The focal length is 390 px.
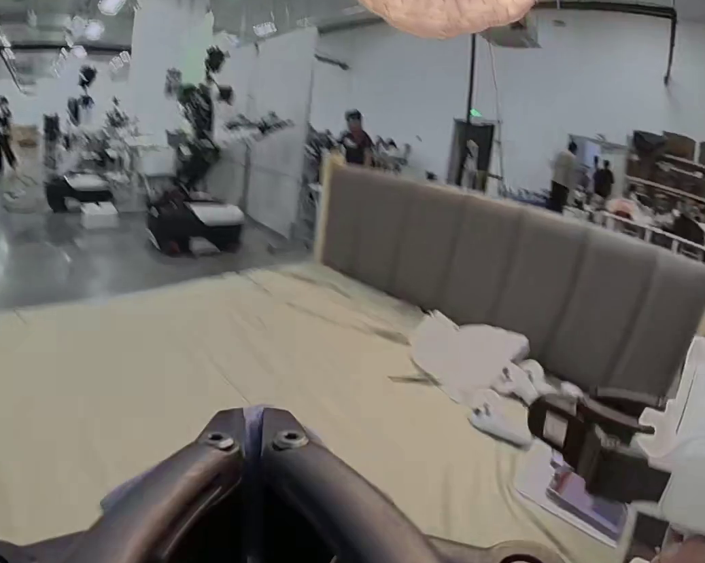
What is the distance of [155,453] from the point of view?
469 millimetres

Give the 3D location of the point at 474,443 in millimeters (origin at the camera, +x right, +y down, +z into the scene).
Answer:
(224, 281, 634)

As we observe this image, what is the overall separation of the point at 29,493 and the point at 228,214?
2.518m

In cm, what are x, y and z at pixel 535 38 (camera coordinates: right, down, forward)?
(360.3, -415.9, 569.4)

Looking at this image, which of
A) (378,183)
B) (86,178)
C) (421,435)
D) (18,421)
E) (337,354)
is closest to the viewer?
(18,421)

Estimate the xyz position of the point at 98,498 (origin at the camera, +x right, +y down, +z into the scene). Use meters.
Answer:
(-0.297, 0.290, 0.364)

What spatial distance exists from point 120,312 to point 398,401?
661 mm

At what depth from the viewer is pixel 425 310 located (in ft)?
3.511

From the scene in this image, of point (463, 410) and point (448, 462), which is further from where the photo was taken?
point (463, 410)

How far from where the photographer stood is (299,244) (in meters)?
3.168

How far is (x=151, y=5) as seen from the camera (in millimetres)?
4170

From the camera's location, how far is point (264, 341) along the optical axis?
822 mm

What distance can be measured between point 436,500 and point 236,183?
3661 millimetres

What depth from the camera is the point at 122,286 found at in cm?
193.6

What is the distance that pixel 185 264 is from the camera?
239.7 centimetres

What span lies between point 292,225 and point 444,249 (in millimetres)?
2206

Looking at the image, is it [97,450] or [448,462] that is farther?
[448,462]

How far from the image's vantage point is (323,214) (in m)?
1.293

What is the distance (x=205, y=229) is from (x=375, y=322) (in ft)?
6.300

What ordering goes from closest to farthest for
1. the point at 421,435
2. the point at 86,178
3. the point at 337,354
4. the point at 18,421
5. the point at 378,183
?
the point at 18,421
the point at 421,435
the point at 337,354
the point at 378,183
the point at 86,178

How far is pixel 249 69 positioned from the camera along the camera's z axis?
322.5cm

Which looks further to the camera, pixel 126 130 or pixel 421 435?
pixel 126 130

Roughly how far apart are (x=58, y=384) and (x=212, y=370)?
0.292 meters
